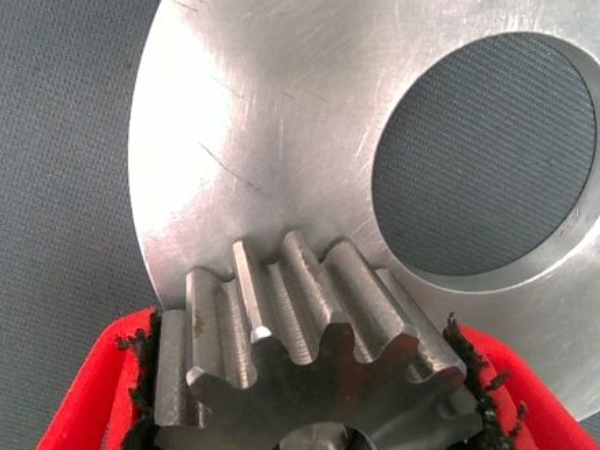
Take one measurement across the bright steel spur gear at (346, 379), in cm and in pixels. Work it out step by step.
Real span ~ 4.3 cm
Endpoints: (157, 379), (464, 379)
Span in the image = 464 - 157 = 307 px
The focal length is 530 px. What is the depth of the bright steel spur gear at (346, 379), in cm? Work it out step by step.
Distance = focal length * real span / span in the image = 530 * 4.3 / 307 = 7.4 cm
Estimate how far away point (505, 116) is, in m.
0.106
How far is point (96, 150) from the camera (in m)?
0.098
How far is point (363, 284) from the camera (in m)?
0.084
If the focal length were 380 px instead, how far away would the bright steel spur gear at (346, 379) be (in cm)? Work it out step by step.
Distance = focal length * real span / span in the image = 380 * 4.3 / 307 = 5.3 cm
